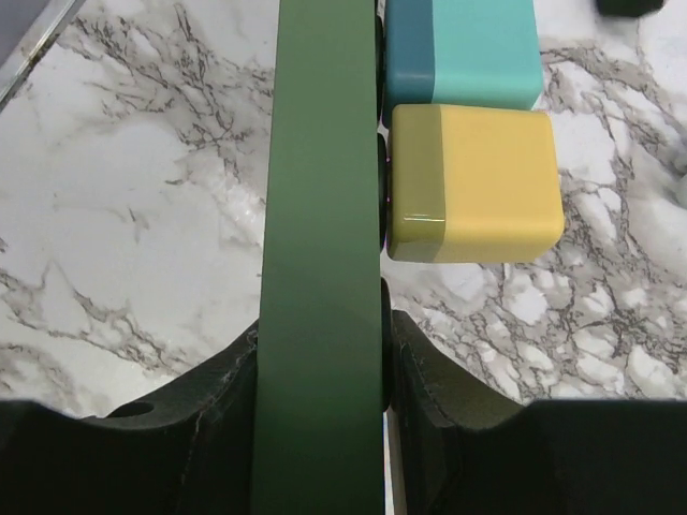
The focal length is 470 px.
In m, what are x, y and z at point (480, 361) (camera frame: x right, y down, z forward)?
(0.079, 0.059, 0.263)

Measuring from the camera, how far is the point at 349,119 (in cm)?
11.9

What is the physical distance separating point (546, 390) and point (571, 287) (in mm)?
62

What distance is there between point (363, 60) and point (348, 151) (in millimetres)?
27

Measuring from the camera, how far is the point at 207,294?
0.820ft

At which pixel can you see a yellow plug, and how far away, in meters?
(473, 182), 0.118 meters

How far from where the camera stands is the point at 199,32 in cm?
25.2

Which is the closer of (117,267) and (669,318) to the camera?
(117,267)

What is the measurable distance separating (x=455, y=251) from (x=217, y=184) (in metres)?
0.165

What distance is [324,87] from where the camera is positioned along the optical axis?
0.398ft

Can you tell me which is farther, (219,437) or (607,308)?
(607,308)

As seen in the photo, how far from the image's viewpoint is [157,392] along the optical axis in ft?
0.278

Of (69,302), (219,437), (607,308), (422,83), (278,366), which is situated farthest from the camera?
(607,308)

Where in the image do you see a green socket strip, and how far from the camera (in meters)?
(320, 193), 0.114 meters

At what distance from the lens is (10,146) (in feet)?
0.794

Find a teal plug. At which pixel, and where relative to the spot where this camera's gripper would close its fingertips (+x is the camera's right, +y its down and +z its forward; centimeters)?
(463,54), offset (3.5, -7.6, -2.3)

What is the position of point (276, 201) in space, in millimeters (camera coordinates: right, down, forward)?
(-16, -14, 113)

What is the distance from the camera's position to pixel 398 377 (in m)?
0.105

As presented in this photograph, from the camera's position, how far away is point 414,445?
84 mm

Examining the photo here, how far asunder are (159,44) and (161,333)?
0.153 meters
